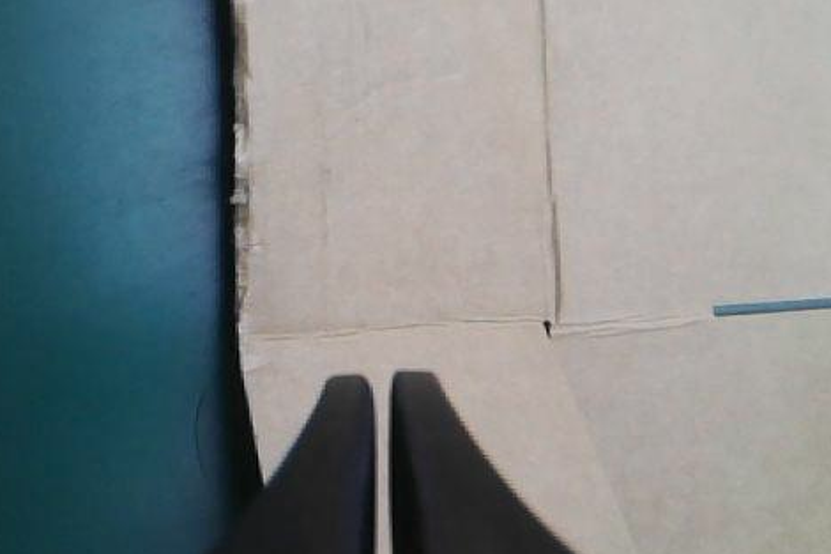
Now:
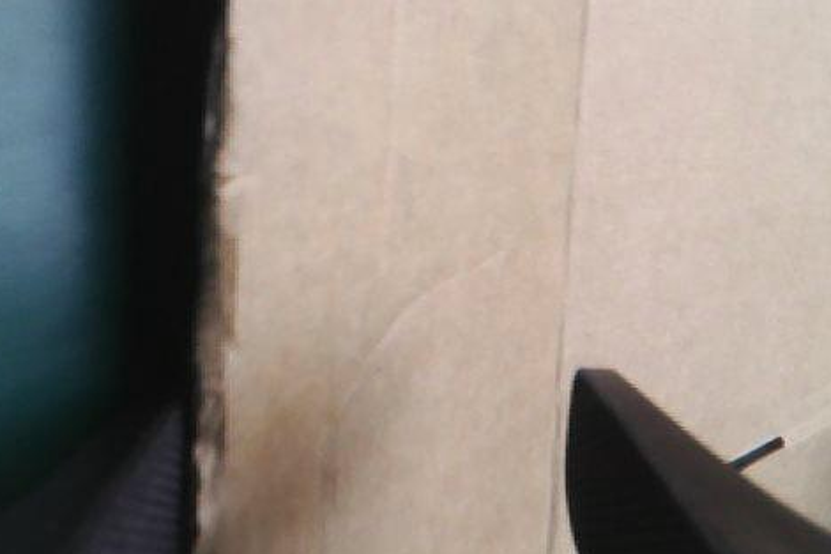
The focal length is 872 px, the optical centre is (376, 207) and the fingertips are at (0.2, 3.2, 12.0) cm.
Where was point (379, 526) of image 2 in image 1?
[369, 215]
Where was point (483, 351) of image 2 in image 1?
[452, 135]
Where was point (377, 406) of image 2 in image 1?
[359, 142]
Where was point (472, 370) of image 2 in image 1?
[442, 143]
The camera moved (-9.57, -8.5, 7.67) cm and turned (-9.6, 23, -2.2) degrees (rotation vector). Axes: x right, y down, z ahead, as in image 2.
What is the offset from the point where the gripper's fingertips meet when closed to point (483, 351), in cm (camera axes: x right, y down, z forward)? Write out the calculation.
In image 1: (452, 135)
Lens distortion: small
With the camera's turn undone = (452, 135) rotated by (9.6, -23, 2.2) degrees = (95, -29)
Parallax in x = 95 - 483 = -388 px
Pixels from centre = 95 - 376 = -281 px
Depth = (focal length · move right - pixels from centre · move ahead) / parallax = (872 · (-9.57) - (-281) · 7.67) / (-388) = (-8345.04 - (-2155.27)) / (-388) = -6189.77 / (-388) = 16.0 cm
Right of the camera = (x - centre x) · depth / focal length = (483 - 376) · 16.0 / 872 = 2.0 cm
Down from the camera = (y - centre y) · depth / focal length = (351 - 207) · 16.0 / 872 = 2.6 cm
From the fingertips = (right, down, depth) - fingertips = (2.0, 2.6, 16.0) - (0.2, 3.2, 12.0) = (1.8, -0.6, 4.0) cm
If I closed now, would that point be between the fingertips? no
